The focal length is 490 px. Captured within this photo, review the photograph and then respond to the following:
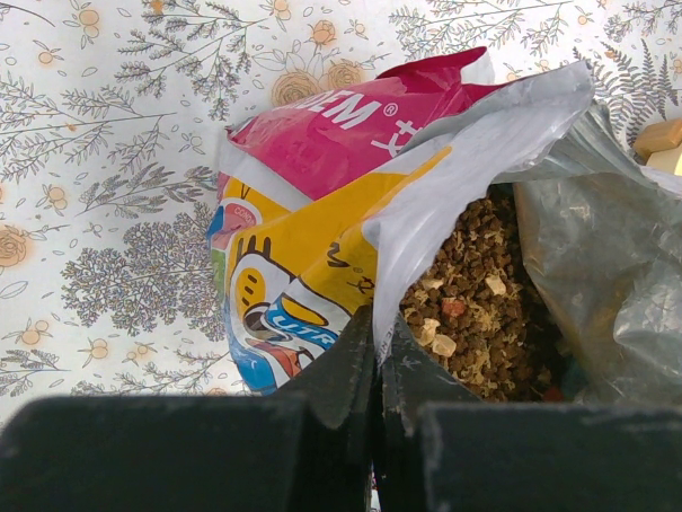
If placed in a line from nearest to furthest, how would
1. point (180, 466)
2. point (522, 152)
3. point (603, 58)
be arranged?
1. point (180, 466)
2. point (522, 152)
3. point (603, 58)

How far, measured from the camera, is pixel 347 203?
154 mm

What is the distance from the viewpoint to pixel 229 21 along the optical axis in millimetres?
380

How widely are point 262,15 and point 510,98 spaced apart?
1.013ft

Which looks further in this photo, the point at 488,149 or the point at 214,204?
the point at 214,204

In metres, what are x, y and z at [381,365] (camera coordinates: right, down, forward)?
(0.008, 0.022, 0.097)

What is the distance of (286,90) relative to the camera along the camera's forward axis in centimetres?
38.7

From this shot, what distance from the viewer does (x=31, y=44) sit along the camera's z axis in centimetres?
36.5

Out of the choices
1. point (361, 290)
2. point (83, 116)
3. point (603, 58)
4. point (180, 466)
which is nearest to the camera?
point (180, 466)

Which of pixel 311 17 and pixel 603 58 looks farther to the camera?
pixel 603 58

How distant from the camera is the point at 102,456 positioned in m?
0.033

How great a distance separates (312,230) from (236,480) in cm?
13.4

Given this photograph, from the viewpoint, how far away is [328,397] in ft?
0.263

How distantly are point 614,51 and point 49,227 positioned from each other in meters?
0.494

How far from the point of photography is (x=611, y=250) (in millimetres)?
183

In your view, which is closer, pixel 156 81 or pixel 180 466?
pixel 180 466

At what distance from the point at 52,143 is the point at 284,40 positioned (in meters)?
0.188

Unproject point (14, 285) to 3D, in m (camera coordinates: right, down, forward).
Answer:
(-0.236, 0.022, 0.372)

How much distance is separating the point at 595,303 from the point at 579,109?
0.108 meters

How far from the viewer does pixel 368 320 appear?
12.8 centimetres

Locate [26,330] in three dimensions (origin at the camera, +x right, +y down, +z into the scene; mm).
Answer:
(-229, 55, 374)

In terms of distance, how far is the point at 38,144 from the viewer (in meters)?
0.369
